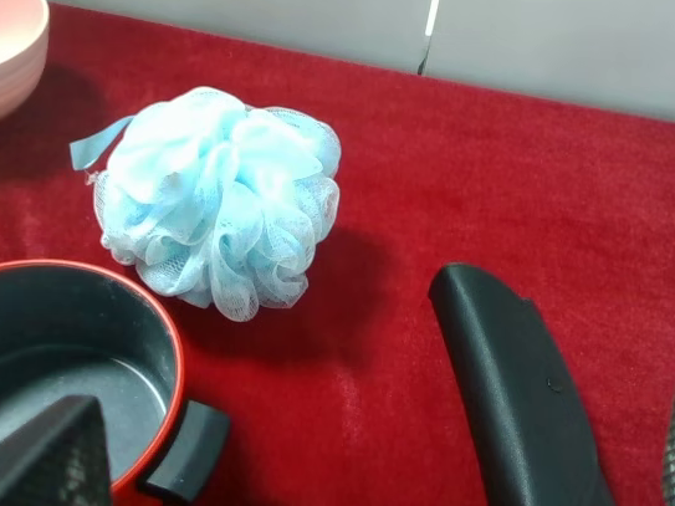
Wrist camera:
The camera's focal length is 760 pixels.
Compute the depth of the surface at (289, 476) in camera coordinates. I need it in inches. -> 15.9
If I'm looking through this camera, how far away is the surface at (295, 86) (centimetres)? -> 62.8
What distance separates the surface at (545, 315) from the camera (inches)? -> 19.4
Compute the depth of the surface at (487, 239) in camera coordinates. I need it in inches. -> 21.0
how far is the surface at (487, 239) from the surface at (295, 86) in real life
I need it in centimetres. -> 21.3
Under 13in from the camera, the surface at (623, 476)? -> No
